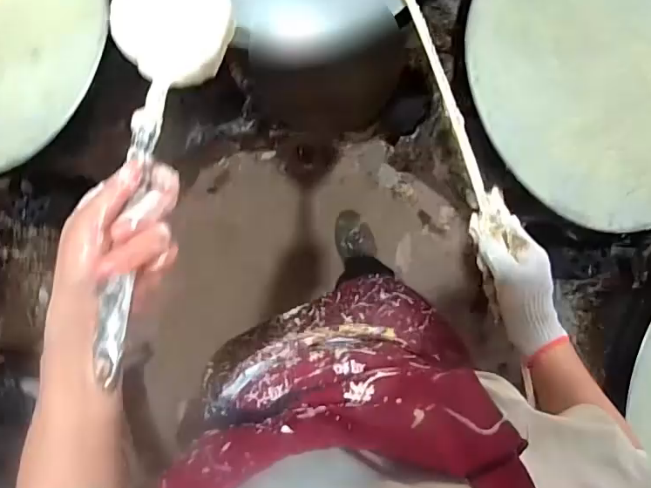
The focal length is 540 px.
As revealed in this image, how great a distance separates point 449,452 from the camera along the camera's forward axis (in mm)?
269

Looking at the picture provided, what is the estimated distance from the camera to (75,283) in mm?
315

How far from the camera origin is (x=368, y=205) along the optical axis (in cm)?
138.7

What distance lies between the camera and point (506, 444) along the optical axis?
26.4 cm

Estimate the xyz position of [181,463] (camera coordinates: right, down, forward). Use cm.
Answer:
(-8.7, 14.0, 31.2)

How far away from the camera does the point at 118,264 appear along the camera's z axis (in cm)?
31.2

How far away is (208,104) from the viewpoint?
123.4 centimetres

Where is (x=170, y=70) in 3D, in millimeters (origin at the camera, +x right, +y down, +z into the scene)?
(-117, -138, 393)

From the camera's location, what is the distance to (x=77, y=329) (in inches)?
12.60

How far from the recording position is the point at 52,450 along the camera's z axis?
1.089 feet

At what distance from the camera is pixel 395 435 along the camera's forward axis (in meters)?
0.295
